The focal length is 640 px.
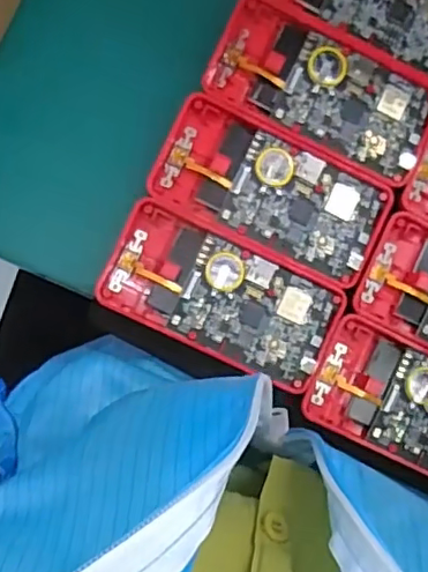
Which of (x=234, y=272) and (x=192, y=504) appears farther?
(x=234, y=272)

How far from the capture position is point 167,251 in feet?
1.155

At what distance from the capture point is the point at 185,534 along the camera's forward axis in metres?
0.174

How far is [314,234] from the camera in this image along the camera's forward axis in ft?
1.151

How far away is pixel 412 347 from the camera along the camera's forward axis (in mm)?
340

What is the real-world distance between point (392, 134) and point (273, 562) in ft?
0.782

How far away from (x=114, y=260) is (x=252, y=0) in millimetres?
157

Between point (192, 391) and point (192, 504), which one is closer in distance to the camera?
point (192, 504)

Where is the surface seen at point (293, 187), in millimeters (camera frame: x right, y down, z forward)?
(44, -52, 352)

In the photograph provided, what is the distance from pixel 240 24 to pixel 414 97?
0.103m

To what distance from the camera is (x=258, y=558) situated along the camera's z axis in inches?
9.06

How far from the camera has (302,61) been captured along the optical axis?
35.9 cm

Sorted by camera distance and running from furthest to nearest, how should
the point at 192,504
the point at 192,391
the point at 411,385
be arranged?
the point at 411,385 > the point at 192,391 > the point at 192,504

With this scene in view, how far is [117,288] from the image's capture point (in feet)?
1.148

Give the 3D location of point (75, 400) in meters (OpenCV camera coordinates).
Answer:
(-0.068, 0.057, 0.321)

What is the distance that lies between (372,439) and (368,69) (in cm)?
20.2

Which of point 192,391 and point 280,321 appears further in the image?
point 280,321

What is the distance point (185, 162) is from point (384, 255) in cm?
12.0

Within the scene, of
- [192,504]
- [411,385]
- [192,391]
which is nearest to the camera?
[192,504]

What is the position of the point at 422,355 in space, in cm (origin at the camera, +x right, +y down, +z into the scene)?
(11.4, 3.8, 33.9)

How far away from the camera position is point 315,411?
336 mm

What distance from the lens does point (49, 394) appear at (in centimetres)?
32.1

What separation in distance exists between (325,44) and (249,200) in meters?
0.095
